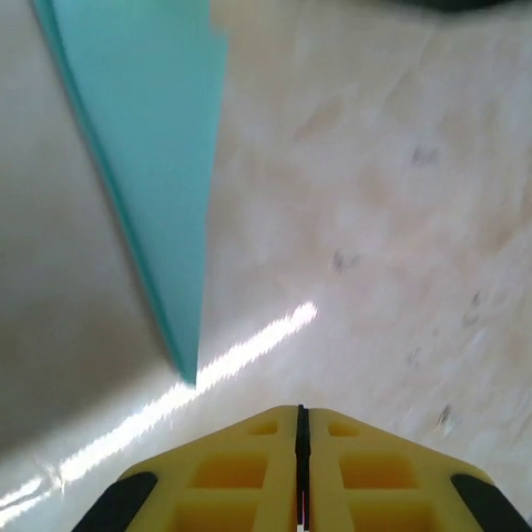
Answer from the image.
**For the pointed turquoise-blue folded paper at pixel 147,133, what's the left/right correction for the gripper? Answer in a sentence.**
I need to move sideways to line up with the pointed turquoise-blue folded paper at pixel 147,133, and the move is 1.6 in left.

**what's the forward distance to the pointed turquoise-blue folded paper at pixel 147,133 from the fingertips along the gripper's axis
Answer in a sentence.**
The forward offset of the pointed turquoise-blue folded paper at pixel 147,133 from the gripper's fingertips along the gripper's axis is 1.7 in.

